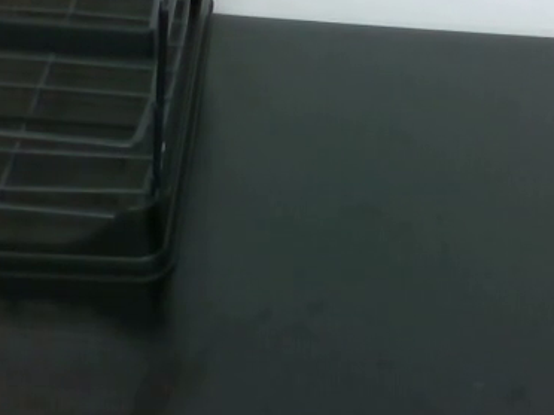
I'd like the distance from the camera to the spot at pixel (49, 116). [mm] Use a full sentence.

From the viewpoint of this photo, the spot at pixel (49, 116) is 517 millimetres away.

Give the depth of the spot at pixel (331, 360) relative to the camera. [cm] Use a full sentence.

The depth of the spot at pixel (331, 360) is 42 centimetres.

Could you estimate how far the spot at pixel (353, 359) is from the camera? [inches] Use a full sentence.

The spot at pixel (353, 359) lies at roughly 16 inches from the camera.

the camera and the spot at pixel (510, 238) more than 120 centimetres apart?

No

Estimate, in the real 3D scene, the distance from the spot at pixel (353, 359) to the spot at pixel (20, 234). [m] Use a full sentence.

The real-world distance between the spot at pixel (353, 359) and the spot at pixel (20, 234) is approximately 0.17 metres.

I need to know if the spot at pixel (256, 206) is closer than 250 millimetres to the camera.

No

